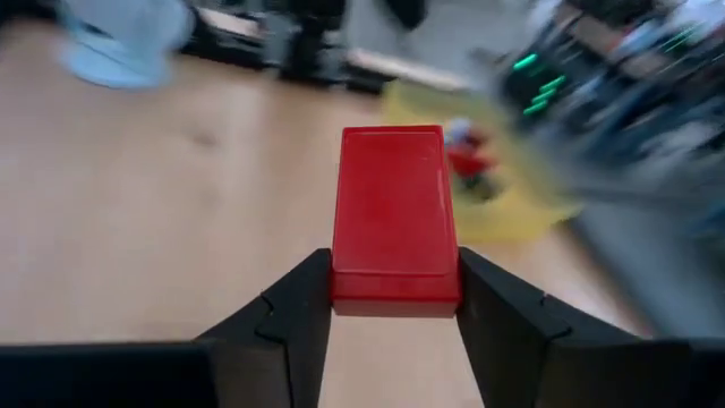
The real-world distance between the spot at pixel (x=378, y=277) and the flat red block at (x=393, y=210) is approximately 20 mm.
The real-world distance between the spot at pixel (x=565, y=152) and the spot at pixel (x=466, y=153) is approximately 3162 mm.
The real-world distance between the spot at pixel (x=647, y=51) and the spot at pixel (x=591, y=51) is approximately 392 mm.
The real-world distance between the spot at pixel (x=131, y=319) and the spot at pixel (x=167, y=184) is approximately 138 mm.
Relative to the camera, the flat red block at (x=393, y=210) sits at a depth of 106 mm.
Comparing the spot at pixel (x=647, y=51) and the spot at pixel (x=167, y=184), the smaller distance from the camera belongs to the spot at pixel (x=167, y=184).
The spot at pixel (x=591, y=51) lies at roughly 3165 mm from the camera.
